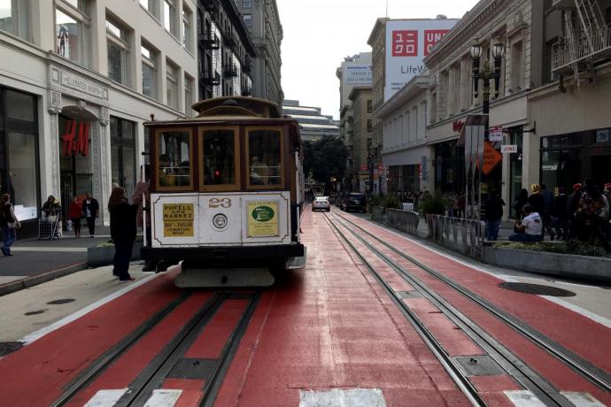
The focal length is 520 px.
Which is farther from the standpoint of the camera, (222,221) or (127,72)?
(127,72)

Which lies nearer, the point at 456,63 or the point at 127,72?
the point at 127,72

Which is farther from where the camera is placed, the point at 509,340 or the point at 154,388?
the point at 509,340

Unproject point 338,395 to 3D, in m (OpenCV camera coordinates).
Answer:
(0.28, 1.61, 4.37)

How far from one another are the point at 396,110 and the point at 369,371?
5099 cm

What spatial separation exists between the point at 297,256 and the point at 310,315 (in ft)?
5.02

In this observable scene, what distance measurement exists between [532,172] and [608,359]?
1938 cm

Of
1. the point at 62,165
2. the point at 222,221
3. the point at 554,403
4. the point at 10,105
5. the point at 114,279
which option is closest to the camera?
the point at 554,403

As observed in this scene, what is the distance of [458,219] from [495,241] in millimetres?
1869

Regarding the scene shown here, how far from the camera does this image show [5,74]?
16250mm

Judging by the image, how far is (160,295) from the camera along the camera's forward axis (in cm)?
859

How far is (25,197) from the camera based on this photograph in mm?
17906

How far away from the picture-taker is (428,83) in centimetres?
4059

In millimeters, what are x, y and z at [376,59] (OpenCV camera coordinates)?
(9243, -18658, 67375)

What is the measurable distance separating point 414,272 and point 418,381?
243 inches

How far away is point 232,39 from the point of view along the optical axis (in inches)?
1962

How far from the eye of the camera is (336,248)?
15.7m

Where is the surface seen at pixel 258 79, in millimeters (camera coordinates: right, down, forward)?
(-7111, -18676, 78000)

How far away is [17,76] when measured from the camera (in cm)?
1684

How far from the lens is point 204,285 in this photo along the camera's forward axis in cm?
888

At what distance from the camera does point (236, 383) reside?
4.63 metres

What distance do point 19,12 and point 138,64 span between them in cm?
931

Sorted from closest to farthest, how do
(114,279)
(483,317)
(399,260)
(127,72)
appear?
(483,317)
(114,279)
(399,260)
(127,72)
